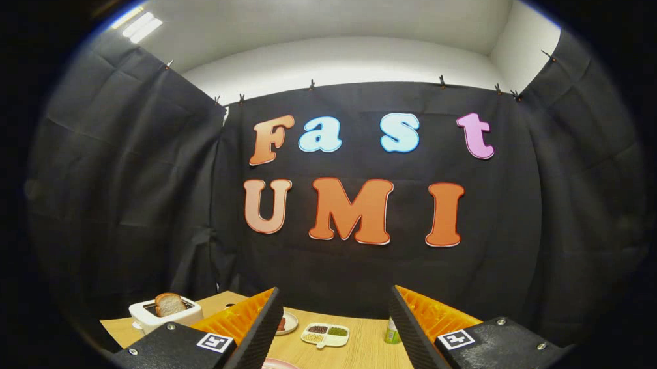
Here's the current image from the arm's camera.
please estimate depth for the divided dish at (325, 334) That's 0.564 meters.
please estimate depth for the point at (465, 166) That's 0.829 meters.
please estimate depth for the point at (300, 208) That's 1.048 meters.
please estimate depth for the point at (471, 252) That's 0.730 meters.
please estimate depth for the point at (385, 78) That's 1.384 meters.
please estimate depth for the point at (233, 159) That's 1.325 meters.
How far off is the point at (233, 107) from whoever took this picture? Depth: 1.519 meters.
